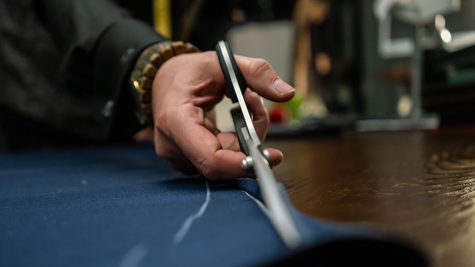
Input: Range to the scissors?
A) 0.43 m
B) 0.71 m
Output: A
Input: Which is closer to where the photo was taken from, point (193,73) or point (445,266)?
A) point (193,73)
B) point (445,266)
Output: B
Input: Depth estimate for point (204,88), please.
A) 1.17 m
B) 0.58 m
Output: B
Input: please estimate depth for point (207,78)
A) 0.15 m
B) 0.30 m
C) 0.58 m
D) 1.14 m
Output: C
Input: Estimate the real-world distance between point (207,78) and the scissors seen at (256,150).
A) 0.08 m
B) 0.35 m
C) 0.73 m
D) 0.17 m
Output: D
